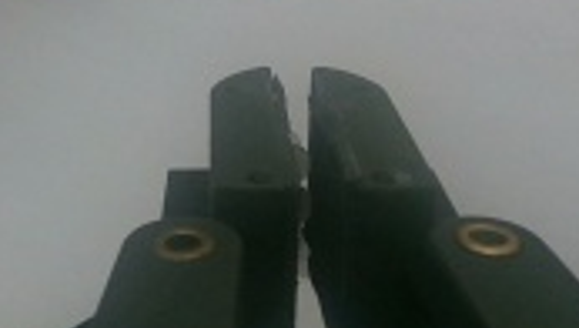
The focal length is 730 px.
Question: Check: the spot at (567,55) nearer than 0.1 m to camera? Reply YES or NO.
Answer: NO

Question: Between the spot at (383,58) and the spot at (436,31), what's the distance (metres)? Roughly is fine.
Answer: I'd say 0.02 m.

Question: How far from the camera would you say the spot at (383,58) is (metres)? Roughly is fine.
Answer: The depth is 0.22 m.

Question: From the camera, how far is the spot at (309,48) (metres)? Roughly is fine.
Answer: That's 0.22 m.

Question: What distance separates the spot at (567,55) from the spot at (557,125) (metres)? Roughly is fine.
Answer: roughly 0.03 m

